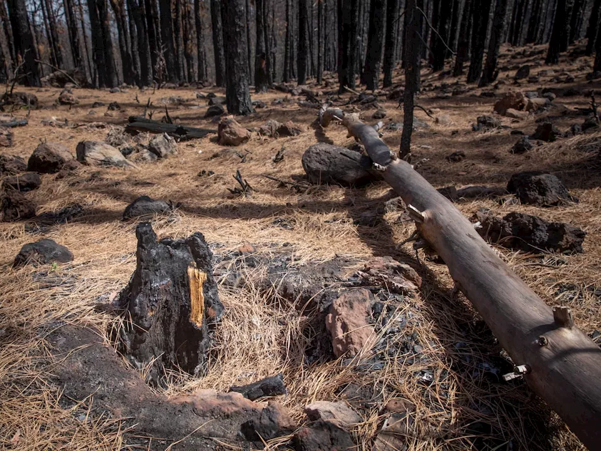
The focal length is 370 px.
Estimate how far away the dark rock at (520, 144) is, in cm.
532.0
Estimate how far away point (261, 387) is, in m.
2.090
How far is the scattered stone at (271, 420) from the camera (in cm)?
181.2
